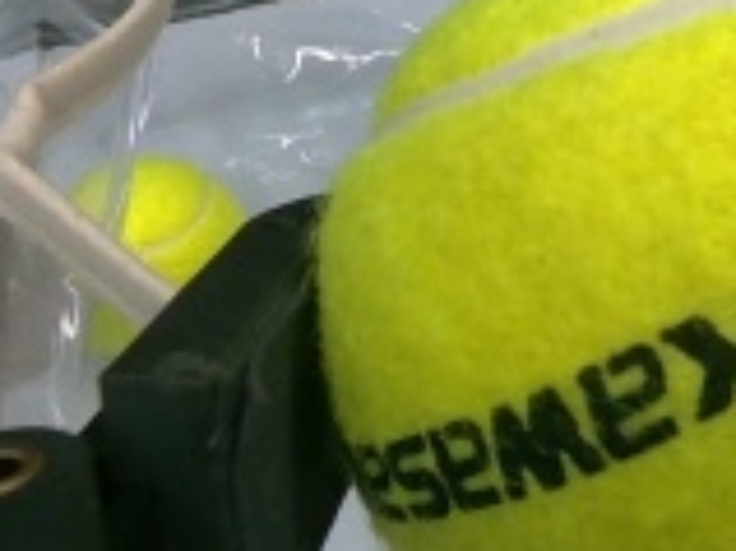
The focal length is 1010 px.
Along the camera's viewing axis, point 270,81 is 0.450 m out.
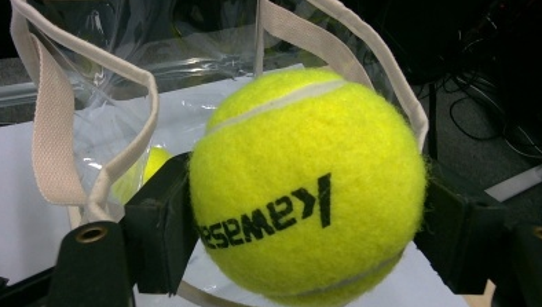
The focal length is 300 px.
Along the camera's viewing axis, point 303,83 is 0.072 m out.
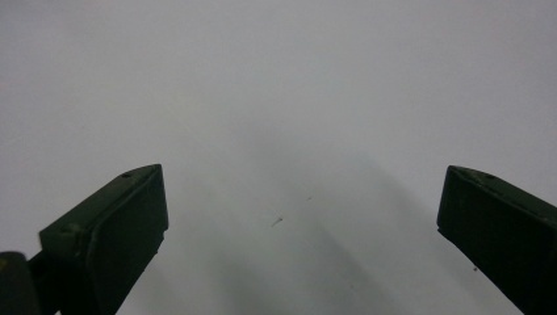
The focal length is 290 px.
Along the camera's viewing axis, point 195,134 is 0.153 m out.
